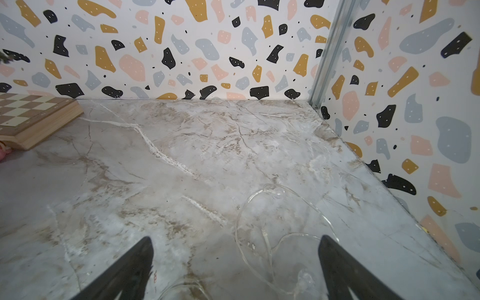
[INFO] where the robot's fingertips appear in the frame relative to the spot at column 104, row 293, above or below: Above.
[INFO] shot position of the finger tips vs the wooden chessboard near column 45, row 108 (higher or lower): Lower.
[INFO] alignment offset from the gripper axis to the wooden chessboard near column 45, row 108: 347 millimetres to the left and 13 millimetres up.
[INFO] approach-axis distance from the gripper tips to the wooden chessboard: 236 millimetres.
